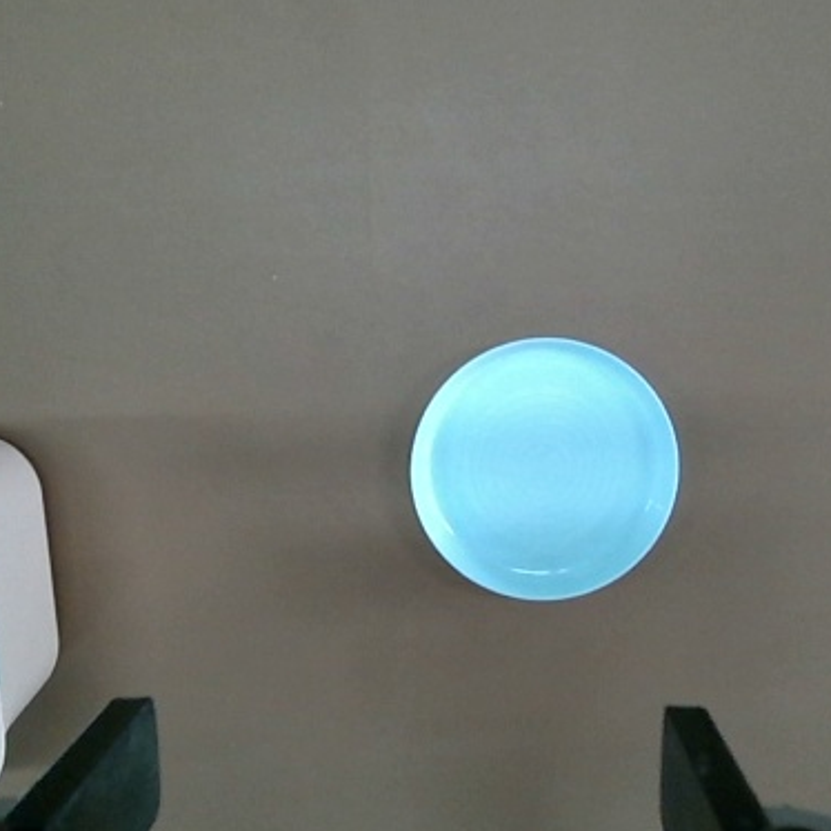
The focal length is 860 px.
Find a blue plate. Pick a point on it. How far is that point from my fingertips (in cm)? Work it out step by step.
Where the fingertips would meet: at (417, 725), depth ≈ 16.4 cm
Blue plate: at (545, 465), depth ≈ 60.3 cm
Ahead = object depth − fingertip depth = 60.3 − 16.4 = 43.9 cm
Right of the fingertips ≈ 6.1 cm
Down from the fingertips ≈ -2.3 cm
Total distance = √(ahead² + right² + down²) = √(43.9² + 6.1² + (-2.3)²) = 44.4 cm
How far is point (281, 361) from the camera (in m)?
0.598
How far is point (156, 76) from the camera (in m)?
0.570
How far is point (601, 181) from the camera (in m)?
0.583
